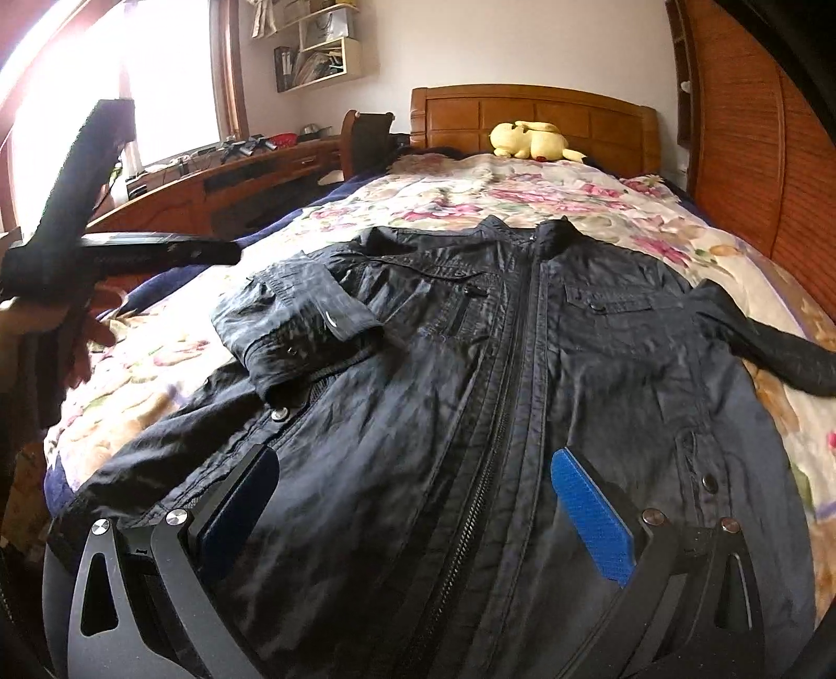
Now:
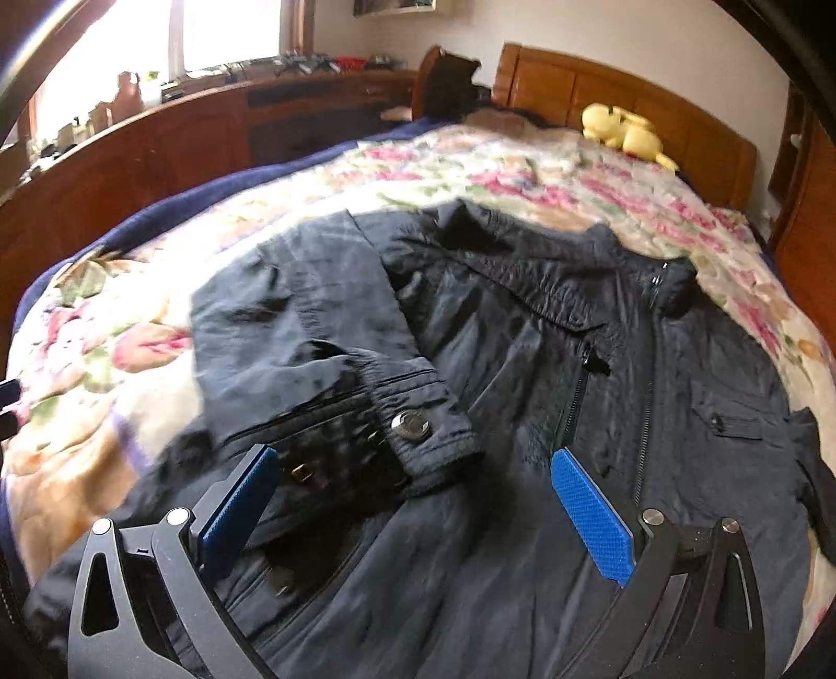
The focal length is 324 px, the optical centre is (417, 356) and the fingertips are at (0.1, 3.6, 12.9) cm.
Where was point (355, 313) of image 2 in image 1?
[313, 292]
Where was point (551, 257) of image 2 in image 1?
[445, 245]
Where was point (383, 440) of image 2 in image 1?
[329, 331]
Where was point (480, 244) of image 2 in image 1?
[393, 249]
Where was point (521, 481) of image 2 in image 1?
[420, 347]
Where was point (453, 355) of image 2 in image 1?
[374, 302]
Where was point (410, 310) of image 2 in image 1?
[347, 288]
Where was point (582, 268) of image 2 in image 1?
[467, 245]
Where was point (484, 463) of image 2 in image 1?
[389, 338]
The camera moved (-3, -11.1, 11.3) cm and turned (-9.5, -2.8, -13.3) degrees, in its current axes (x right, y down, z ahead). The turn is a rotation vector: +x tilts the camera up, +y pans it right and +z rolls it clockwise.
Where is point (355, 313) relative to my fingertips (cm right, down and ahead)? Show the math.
Match in image 1: (313, 292)
Lens distortion: small
Without the rotation = (313, 292) rotated by (9.5, 2.8, 13.3) degrees = (349, 214)
Shift in y = 214 - 313 = -99 px
Pixels from centre = 214 - 356 = -142 px
Depth = (focal length × move down - pixels from centre × move ahead) / shift = (324 × (-11.1) - (-142) × 11.3) / (-99) = (-3596.4 - (-1604.6)) / (-99) = -1991.8 / (-99) = 20.1 cm
Right of the camera = (x - centre x) × depth / focal length = (355 - 417) × 20.1 / 324 = -3.8 cm
Down from the camera = (y - centre y) × depth / focal length = (313 - 356) × 20.1 / 324 = -2.7 cm
Offset = (right, down, depth) - fingertips = (-3.8, -2.7, 20.1) - (0.1, 3.6, 12.9) = (-3.9, -6.3, 7.2) cm
Would the fingertips close on that exact spot? no
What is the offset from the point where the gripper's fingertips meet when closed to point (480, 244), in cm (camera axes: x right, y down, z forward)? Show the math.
Match in image 1: (393, 249)
Lens distortion: small
Without the rotation = (393, 249) rotated by (9.5, 2.8, 13.3) degrees = (441, 185)
Shift in y = 185 - 244 = -59 px
Pixels from centre = 185 - 356 = -171 px
Depth = (focal length × move down - pixels from centre × move ahead) / shift = (324 × (-11.1) - (-171) × 11.3) / (-59) = (-3596.4 - (-1932.3)) / (-59) = -1664.1 / (-59) = 28.2 cm
Right of the camera ≈ 5.9 cm
Down from the camera ≈ -10.4 cm
Offset = (right, down, depth) - fingertips = (5.9, -10.4, 28.2) - (0.1, 3.6, 12.9) = (5.8, -14.0, 15.3) cm
Would the fingertips close on that exact spot? no
